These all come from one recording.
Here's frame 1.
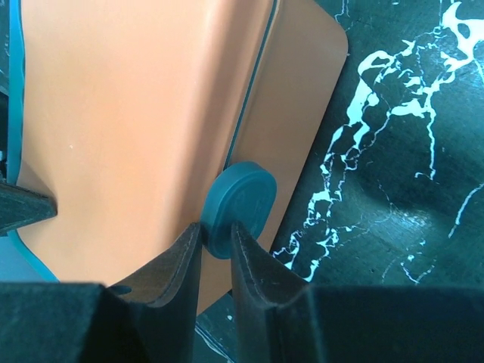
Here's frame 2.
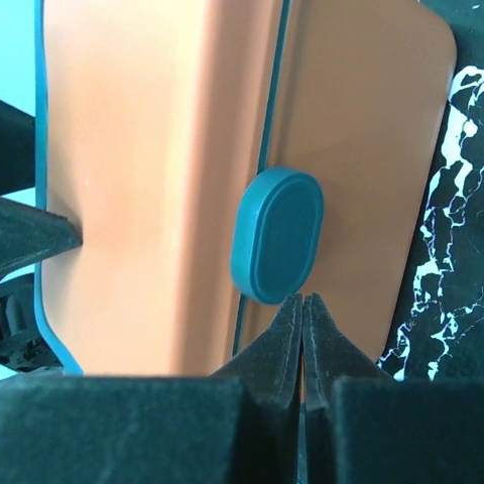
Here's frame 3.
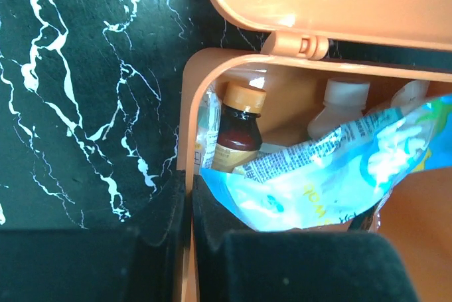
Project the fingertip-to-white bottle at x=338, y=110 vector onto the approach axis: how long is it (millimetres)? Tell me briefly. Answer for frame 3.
Approx. 69mm.
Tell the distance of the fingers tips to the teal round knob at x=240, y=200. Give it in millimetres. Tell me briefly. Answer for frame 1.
About 18mm from the teal round knob at x=240, y=200.
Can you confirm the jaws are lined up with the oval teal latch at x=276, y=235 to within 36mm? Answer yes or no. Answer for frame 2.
Yes
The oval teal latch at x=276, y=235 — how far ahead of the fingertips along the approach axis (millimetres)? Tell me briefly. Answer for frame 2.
Around 16mm forward.
